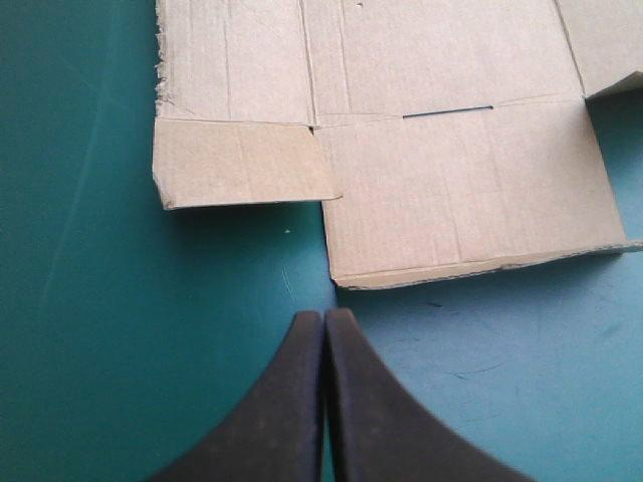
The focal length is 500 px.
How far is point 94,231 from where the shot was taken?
30.8 centimetres

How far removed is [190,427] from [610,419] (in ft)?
0.751

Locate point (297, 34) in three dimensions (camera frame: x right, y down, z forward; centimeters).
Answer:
(-1.4, -12.8, 34.9)

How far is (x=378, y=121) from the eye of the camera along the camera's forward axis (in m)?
0.329

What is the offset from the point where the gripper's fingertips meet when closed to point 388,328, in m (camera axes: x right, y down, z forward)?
(0.040, 0.034, 0.169)

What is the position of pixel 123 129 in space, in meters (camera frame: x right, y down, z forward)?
(-0.128, -0.058, 0.329)

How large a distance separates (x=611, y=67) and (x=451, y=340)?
0.216m

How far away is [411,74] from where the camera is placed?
0.339m

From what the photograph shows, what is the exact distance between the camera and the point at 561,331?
288 millimetres

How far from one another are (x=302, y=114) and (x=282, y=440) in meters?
0.279

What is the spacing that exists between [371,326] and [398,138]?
0.404 feet

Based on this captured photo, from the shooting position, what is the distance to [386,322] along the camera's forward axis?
29.0cm

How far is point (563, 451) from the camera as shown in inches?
10.59

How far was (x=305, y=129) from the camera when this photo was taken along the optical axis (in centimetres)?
32.5

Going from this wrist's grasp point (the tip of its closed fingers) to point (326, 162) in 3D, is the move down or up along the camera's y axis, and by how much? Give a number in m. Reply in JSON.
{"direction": "up", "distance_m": 0.067}

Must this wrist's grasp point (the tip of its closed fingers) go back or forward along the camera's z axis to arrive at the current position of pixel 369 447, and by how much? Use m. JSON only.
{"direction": "back", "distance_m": 0.055}

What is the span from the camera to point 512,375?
0.281 metres

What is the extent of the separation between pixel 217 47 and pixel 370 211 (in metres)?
0.151

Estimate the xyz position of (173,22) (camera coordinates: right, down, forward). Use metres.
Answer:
(-0.098, -0.132, 0.341)

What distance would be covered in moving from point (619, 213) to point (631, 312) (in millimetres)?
60

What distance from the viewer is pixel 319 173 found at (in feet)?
0.954

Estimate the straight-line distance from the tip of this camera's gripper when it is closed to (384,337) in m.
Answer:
0.176
